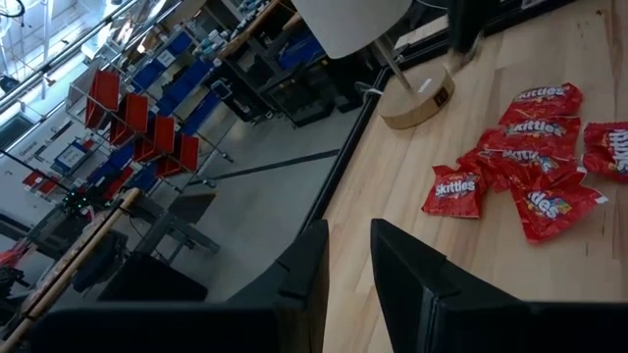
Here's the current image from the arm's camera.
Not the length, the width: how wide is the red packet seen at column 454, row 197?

approx. 64 mm

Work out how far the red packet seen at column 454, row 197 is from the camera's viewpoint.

approx. 389 mm

